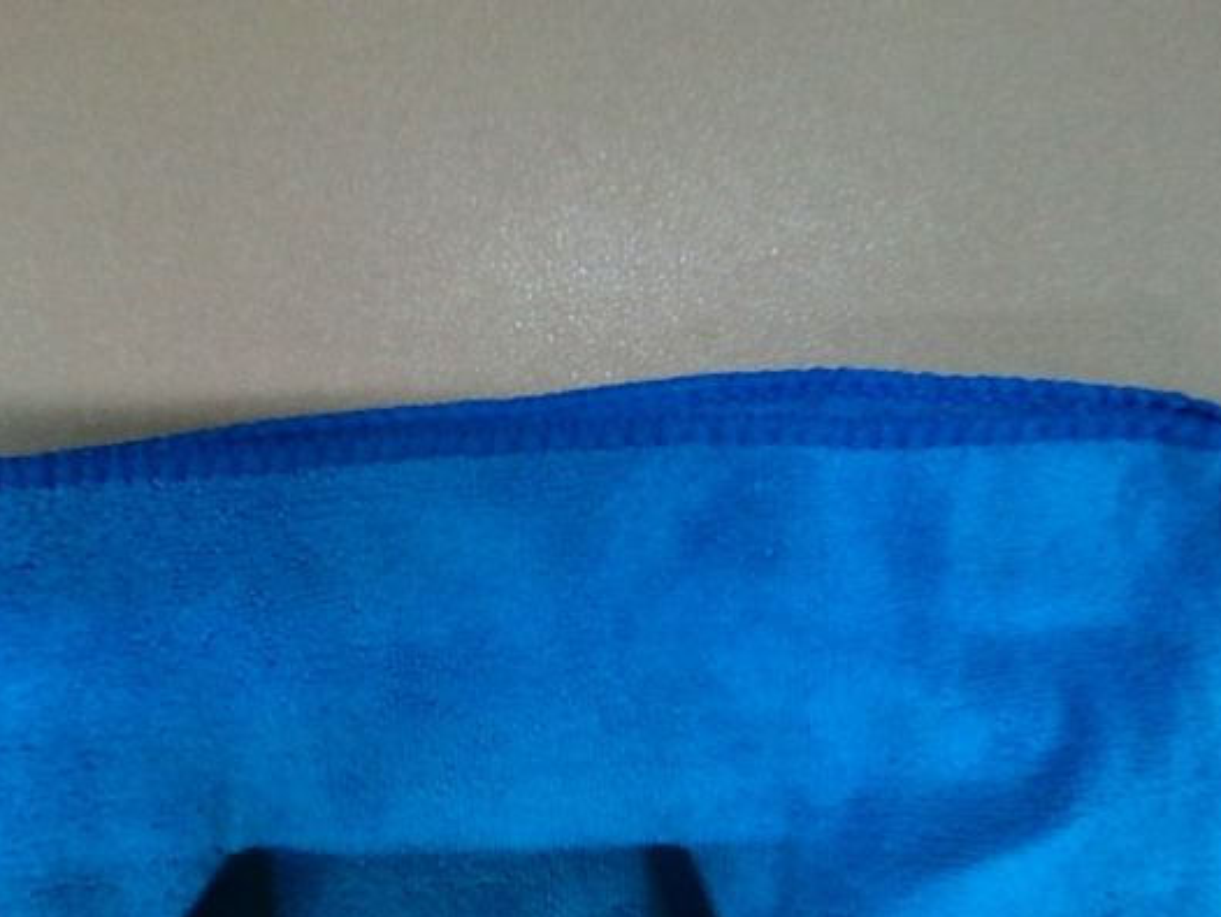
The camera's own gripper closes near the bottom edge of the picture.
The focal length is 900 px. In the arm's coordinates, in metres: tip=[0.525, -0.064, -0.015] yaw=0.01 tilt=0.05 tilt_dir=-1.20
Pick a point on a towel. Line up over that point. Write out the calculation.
Towel: pixel (887, 639)
Going straight down, the gripper lands at: (459, 887)
Error right in the picture ≈ 0.068 m
Error up in the picture ≈ 0.049 m
Picture right, in the arm's axes = (cos(yaw), sin(yaw)) = (cos(0.01), sin(0.01)) = (1.000, 0.010)
Picture up, in the arm's axes = (-sin(yaw), cos(yaw)) = (-0.010, 1.000)
Move = error right × picture right + error up × picture up = 0.068 × (1.000, 0.010) + 0.049 × (-0.010, 1.000) = (0.068, 0.050) m
New position = tip + move = (0.525, -0.064) + (0.068, 0.050) = (0.593, -0.014) m
Length of the move = √(0.068² + 0.050²) = 0.084 m
Lined up before the move (within 0.02 m)? 0.084 ≥ 0.02, so no
